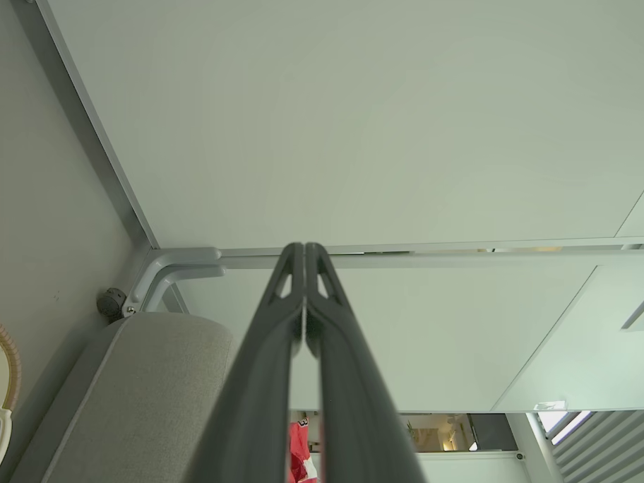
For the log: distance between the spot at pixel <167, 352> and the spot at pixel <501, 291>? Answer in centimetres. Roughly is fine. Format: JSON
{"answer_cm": 85}
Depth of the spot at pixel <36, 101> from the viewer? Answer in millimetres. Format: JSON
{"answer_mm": 563}
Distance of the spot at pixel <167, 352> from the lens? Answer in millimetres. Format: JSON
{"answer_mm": 601}
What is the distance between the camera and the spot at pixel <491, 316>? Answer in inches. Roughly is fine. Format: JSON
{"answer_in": 41}
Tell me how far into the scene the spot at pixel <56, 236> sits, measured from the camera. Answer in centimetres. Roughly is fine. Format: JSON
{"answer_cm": 61}
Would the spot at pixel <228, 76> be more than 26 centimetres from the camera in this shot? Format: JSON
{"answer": true}
